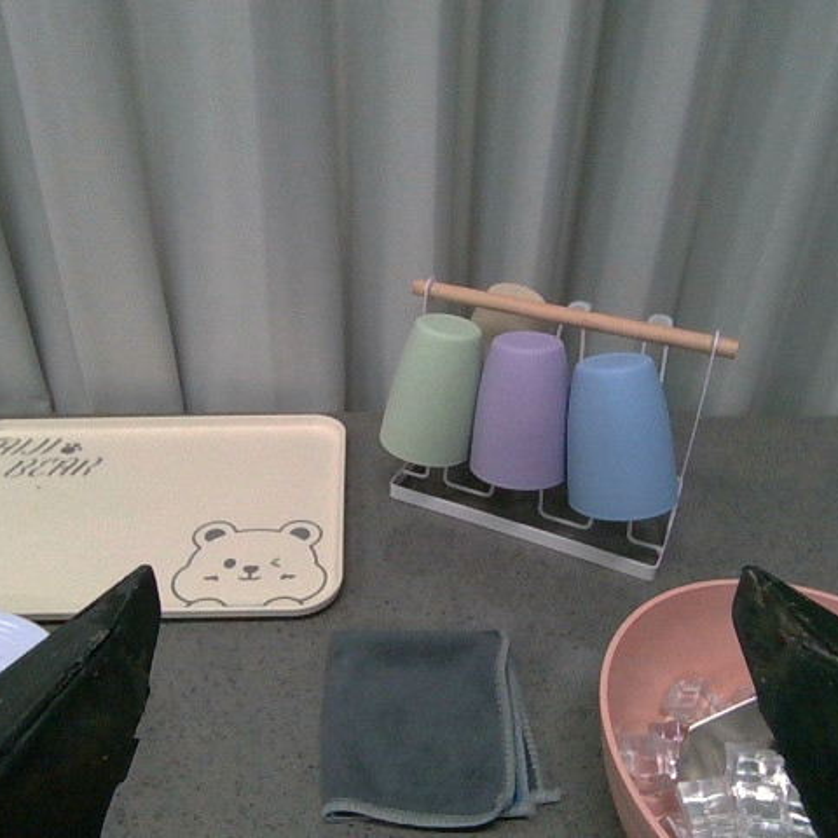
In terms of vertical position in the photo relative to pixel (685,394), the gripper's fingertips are further down.
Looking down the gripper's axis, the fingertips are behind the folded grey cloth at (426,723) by 0.195 m.
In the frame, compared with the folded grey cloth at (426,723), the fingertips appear higher.
